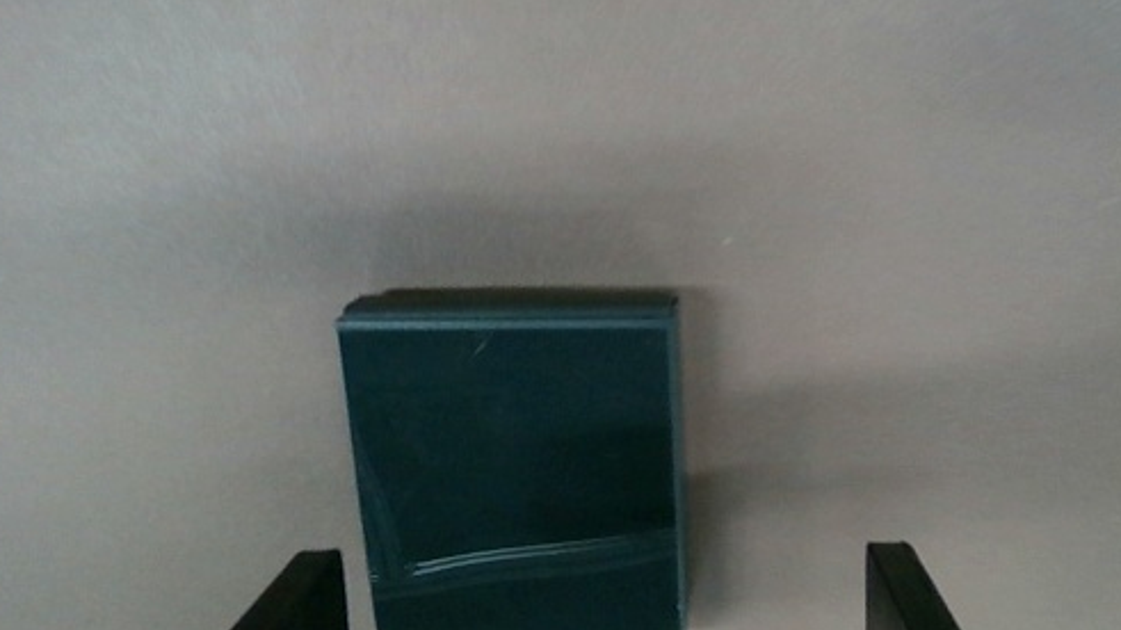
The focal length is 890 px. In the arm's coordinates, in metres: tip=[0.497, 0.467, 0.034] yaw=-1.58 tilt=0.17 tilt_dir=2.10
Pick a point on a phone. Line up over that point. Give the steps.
Phone: at (512, 471)
Where the gripper would land: (623, 515)
Gap right in the image ≈ -0.023 m
Gap up in the image ≈ 0.009 m
Image right, in the arm's axes = (cos(yaw), sin(yaw)) = (cos(-1.58), sin(-1.58)) = (-0.009, -1.000)
Image up, in the arm's axes = (-sin(yaw), cos(yaw)) = (1.000, -0.009)
Move = gap right × image right + gap up × image up = -0.023 × (-0.009, -1.000) + 0.009 × (1.000, -0.009) = (0.009, 0.023) m
New position = tip + move = (0.497, 0.467) + (0.009, 0.023) = (0.506, 0.490) m
Length of the move = √(0.009² + 0.023²) = 0.025 m
Already lined up (within 0.02 m)? 0.025 ≥ 0.02, so no
